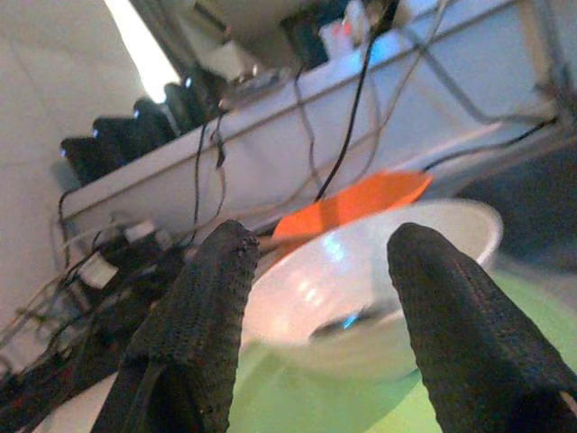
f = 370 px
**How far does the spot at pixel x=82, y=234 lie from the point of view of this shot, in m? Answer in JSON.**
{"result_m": 0.699}

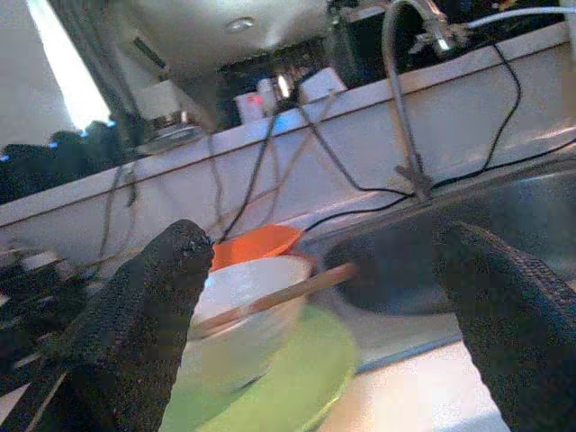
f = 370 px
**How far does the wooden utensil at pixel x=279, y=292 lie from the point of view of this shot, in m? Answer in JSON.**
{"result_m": 0.225}

